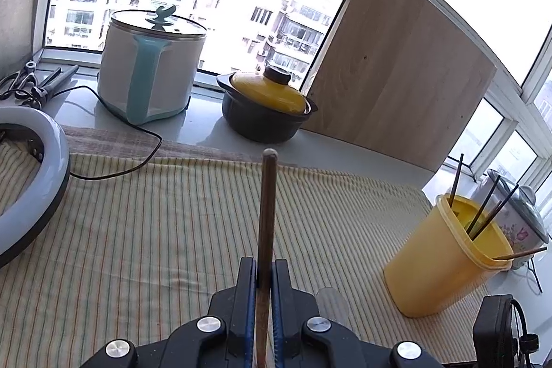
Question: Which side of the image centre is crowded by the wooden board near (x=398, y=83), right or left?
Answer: right

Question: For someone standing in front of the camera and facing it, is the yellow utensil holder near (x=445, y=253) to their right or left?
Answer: left

